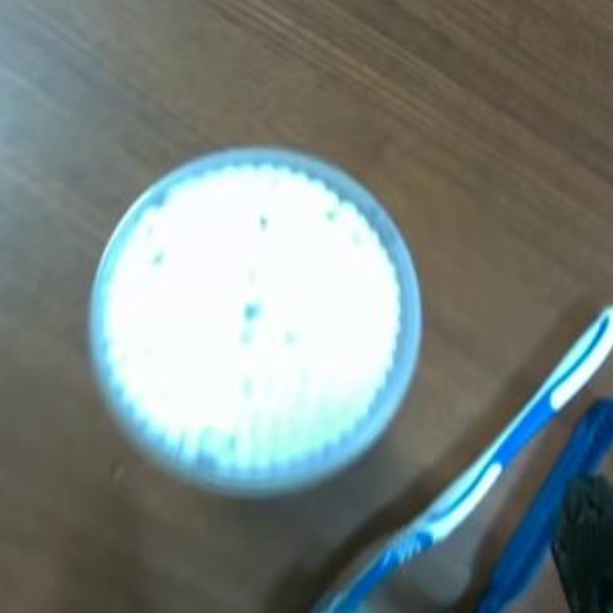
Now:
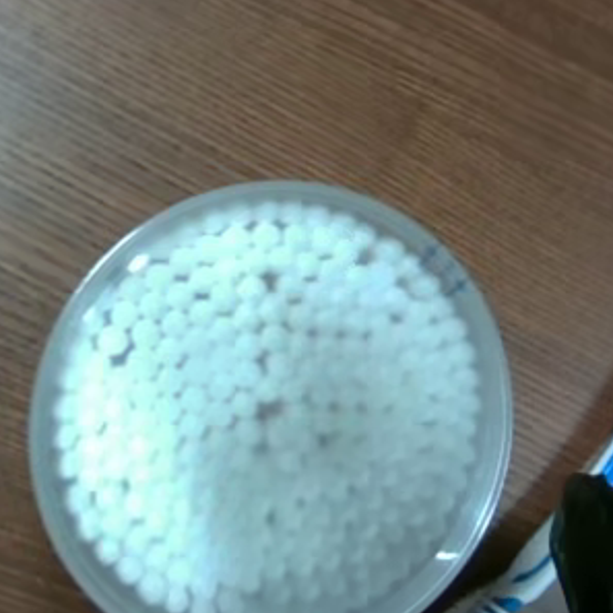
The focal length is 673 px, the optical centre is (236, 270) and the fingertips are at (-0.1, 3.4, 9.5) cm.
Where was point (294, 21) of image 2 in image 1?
[298, 61]
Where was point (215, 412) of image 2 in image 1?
[218, 307]
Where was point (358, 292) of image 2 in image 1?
[322, 237]
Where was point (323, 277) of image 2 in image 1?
[300, 224]
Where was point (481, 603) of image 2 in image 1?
[400, 539]
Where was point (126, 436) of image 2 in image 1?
[155, 316]
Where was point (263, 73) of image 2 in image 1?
[270, 97]
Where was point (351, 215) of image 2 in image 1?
[323, 181]
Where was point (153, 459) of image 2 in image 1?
[171, 336]
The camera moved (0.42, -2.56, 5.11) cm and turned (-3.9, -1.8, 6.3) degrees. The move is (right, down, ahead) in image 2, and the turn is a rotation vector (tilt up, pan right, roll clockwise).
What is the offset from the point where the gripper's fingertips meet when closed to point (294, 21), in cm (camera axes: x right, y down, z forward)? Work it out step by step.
In image 1: (298, 61)
Lens distortion: small
With the camera's turn undone = (298, 61) rotated by (3.9, 1.8, -6.3) degrees = (295, 2)
Shift in y = 2 - 21 = -19 px
Pixels from centre = 2 - 270 = -268 px
Depth = (focal length × move down - pixels from centre × move ahead) / shift = (673 × (-2.56) - (-268) × 5.11) / (-19) = (-1722.88 - (-1369.48)) / (-19) = -353.4 / (-19) = 18.6 cm
Right of the camera = (x - centre x) × depth / focal length = (294 - 236) × 18.6 / 673 = 1.6 cm
Down from the camera = (y - centre y) × depth / focal length = (21 - 270) × 18.6 / 673 = -6.9 cm
From the fingertips = (right, down, depth) - fingertips = (1.6, -6.9, 18.6) - (-0.1, 3.4, 9.5) = (1.7, -10.3, 9.1) cm
Between the fingers? no
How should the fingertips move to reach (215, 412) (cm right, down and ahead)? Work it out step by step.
In image 1: (218, 307)
Lens distortion: small
With the camera's turn undone = (218, 307) rotated by (3.9, 1.8, -6.3) degrees = (241, 262)
Shift in y = 262 - 412 = -150 px
Pixels from centre = 262 - 270 = -8 px
Depth = (focal length × move down - pixels from centre × move ahead) / shift = (673 × (-2.56) - (-8) × 5.11) / (-150) = (-1722.88 - (-40.88)) / (-150) = -1682 / (-150) = 11.2 cm
Right of the camera = (x - centre x) × depth / focal length = (215 - 236) × 11.2 / 673 = -0.3 cm
Down from the camera = (y - centre y) × depth / focal length = (412 - 270) × 11.2 / 673 = 2.4 cm
From the fingertips = (right, down, depth) - fingertips = (-0.3, 2.4, 11.2) - (-0.1, 3.4, 9.5) = (-0.2, -1.0, 1.7) cm
Between the fingers? no
